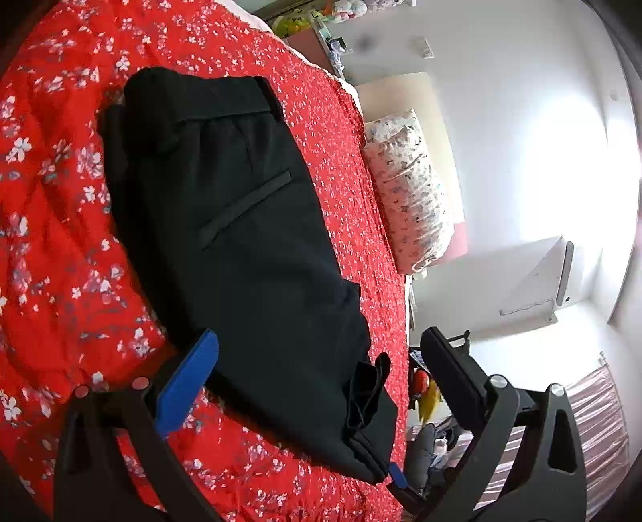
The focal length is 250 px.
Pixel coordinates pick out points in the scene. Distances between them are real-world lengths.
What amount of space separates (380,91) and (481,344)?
9.157 ft

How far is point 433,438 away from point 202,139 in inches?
72.45

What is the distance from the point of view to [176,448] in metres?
0.083

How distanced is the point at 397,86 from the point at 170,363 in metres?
1.895

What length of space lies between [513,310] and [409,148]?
2.396m

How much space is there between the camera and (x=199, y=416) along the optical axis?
4.07 inches

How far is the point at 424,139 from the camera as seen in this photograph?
1509mm

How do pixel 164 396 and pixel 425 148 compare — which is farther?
pixel 425 148

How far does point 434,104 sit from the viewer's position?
1.377 metres

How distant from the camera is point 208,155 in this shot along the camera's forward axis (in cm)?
12.3

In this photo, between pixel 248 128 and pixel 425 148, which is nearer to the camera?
pixel 248 128

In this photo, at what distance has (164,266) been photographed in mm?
96

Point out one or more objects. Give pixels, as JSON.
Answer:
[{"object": "bed", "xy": [60, 241]}]

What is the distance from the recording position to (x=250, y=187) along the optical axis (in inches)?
6.37

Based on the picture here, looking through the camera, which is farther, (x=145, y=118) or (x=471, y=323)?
(x=471, y=323)

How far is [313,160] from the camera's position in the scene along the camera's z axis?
1.387 ft

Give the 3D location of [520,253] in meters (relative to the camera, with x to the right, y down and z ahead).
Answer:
(1.973, -0.095, 1.840)

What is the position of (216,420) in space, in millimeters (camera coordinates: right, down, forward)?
(-61, 92, 112)
